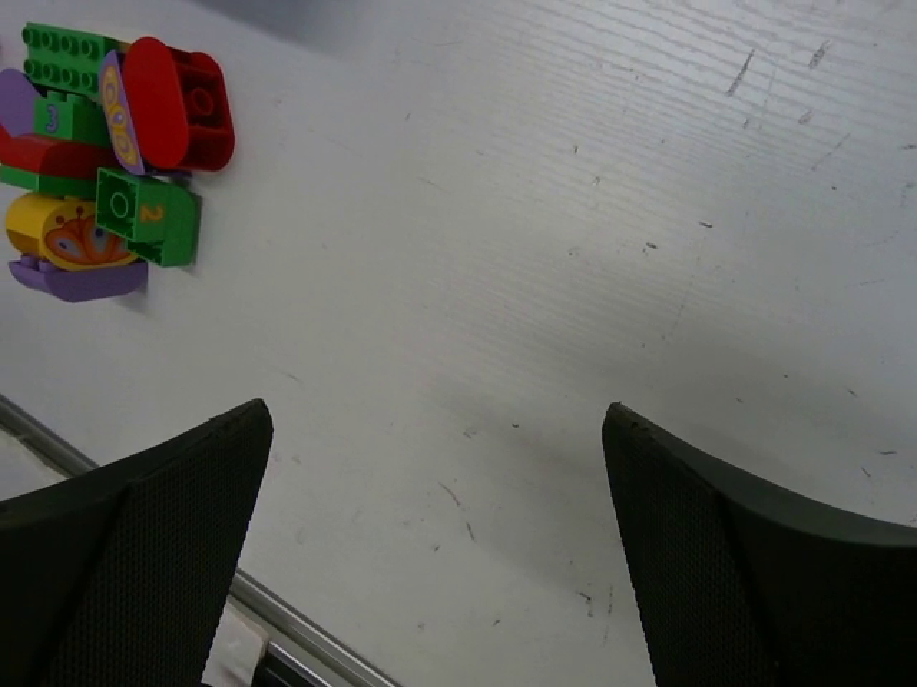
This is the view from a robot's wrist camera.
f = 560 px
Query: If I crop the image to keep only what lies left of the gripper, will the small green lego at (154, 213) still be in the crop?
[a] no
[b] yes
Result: b
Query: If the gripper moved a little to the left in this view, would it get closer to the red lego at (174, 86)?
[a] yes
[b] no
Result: a
